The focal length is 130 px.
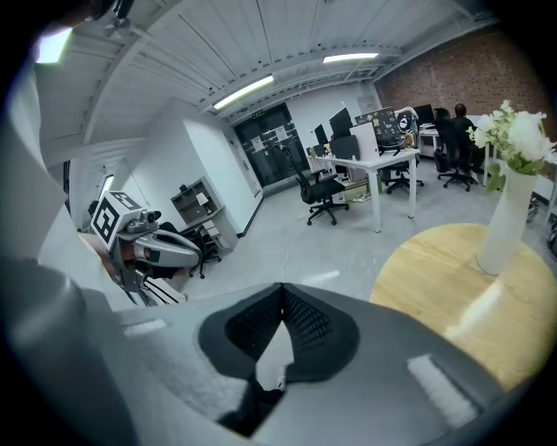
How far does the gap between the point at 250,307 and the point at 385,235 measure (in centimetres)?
157.2

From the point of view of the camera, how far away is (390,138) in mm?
848

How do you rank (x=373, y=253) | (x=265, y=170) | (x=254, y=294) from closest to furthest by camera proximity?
(x=254, y=294) → (x=373, y=253) → (x=265, y=170)

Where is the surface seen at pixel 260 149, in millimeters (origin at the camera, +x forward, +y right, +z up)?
(4174, -690, 2425)

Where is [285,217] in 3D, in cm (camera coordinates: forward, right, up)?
(251.5, 8.3, 5.1)

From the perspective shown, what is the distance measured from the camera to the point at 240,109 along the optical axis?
3.064 m

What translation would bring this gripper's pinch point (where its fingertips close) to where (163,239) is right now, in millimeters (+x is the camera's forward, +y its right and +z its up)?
(95, -218, 16)

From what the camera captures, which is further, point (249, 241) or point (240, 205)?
point (240, 205)

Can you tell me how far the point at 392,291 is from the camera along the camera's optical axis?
0.740ft

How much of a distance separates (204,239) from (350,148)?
2443mm

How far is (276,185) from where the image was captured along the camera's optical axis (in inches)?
177.09

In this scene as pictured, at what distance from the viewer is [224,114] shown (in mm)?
2865

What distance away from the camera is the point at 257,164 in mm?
4416

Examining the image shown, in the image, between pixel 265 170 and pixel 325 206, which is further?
pixel 265 170

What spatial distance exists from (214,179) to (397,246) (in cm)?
272.1

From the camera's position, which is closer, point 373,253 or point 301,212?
point 373,253

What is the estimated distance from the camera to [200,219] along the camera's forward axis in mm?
2056

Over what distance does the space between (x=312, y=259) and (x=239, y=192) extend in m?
2.325

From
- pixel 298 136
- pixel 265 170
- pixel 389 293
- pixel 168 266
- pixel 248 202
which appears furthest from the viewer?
pixel 265 170

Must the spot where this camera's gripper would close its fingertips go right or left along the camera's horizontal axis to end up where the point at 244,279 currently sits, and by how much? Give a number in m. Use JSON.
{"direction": "left", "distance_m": 0.425}

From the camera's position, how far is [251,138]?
400.6 centimetres

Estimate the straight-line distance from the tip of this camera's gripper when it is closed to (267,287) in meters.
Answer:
0.009

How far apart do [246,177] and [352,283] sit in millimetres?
3749

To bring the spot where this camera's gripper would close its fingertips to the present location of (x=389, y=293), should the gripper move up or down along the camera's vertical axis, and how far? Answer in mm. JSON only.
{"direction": "down", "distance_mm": 116}

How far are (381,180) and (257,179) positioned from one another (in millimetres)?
3784

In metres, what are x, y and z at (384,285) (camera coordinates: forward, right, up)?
(0.249, 0.249, -0.157)

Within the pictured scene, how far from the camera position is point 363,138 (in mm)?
921
